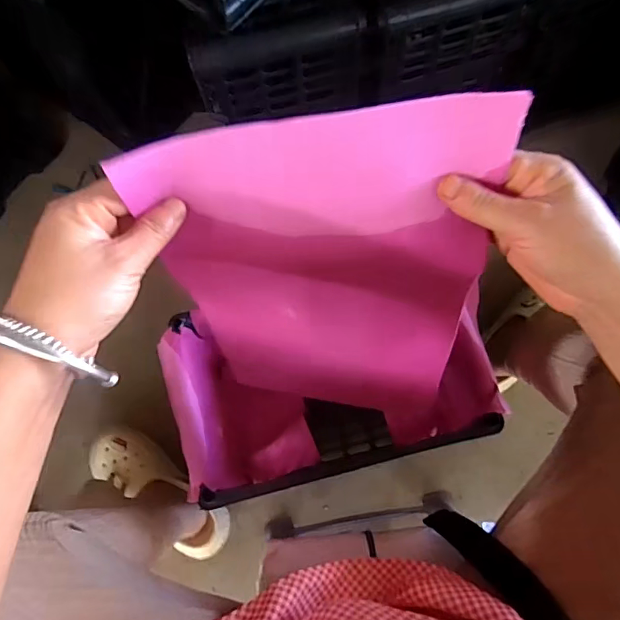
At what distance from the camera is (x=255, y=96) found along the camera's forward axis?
675 millimetres

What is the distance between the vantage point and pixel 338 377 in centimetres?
53.5

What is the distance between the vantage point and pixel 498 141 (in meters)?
0.274

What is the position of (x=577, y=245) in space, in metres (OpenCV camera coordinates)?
(0.153, -0.037, 0.275)

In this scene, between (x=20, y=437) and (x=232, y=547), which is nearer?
(x=20, y=437)

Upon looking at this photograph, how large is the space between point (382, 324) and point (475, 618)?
9.64 inches

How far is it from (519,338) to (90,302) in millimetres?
611

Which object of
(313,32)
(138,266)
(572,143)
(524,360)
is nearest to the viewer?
(138,266)

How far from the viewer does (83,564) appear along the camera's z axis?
0.385 metres

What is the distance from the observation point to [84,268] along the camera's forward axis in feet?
0.823

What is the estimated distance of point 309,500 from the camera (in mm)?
785

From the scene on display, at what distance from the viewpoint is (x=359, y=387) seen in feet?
1.781

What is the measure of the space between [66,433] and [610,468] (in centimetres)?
77.5

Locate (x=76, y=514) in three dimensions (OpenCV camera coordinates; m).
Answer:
(-0.225, 0.197, 0.462)

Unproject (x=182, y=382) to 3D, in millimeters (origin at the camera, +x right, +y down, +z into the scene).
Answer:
(-173, 98, 648)

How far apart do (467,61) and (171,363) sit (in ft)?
2.024

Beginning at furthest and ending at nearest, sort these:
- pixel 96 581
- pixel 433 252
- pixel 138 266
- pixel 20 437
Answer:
pixel 96 581, pixel 433 252, pixel 138 266, pixel 20 437

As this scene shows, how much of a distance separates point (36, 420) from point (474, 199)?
27.1 centimetres

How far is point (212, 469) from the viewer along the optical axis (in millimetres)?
625

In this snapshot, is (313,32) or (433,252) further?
(313,32)

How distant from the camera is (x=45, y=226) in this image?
0.259 m

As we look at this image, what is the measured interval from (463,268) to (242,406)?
1.666 ft

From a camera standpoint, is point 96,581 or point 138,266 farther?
point 96,581
